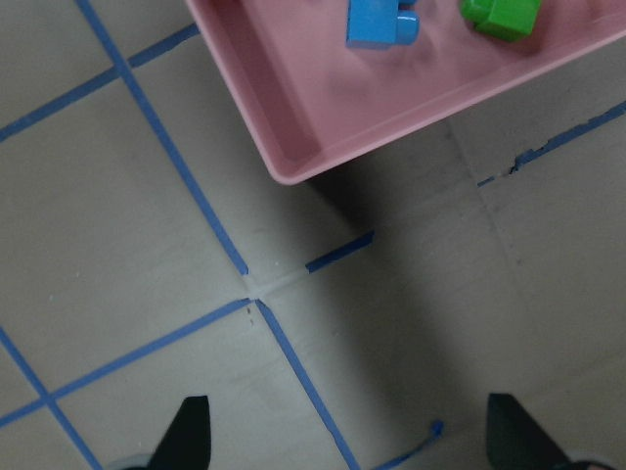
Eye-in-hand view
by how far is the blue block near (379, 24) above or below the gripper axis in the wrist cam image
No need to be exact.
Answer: 20 cm up.
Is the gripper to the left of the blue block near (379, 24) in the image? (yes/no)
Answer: Yes.
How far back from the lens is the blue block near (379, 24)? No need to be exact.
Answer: Around 36 cm.
